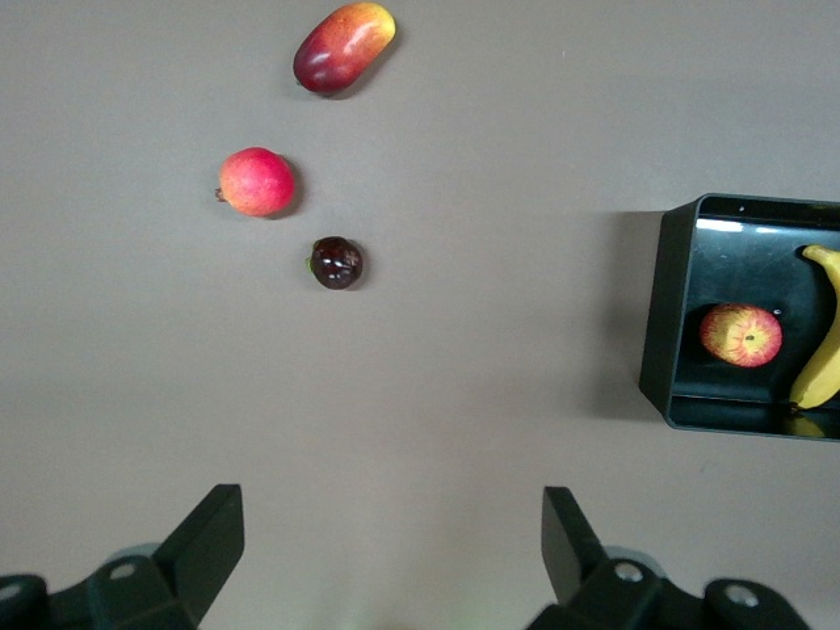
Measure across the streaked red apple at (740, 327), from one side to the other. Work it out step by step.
Actual span ≈ 6.8 cm
Edges: (740, 303), (740, 365)
Apparent span = 365 - 303 = 62 px
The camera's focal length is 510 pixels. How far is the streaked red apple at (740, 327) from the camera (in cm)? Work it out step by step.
Depth = focal length · actual span / apparent span = 510 · 6.8 / 62 = 55.9 cm
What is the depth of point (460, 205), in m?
0.603
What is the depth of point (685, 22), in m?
0.566
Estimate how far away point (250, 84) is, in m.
0.595
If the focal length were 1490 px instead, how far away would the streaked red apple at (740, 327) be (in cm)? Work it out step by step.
Depth = focal length · actual span / apparent span = 1490 · 6.8 / 62 = 163.4 cm
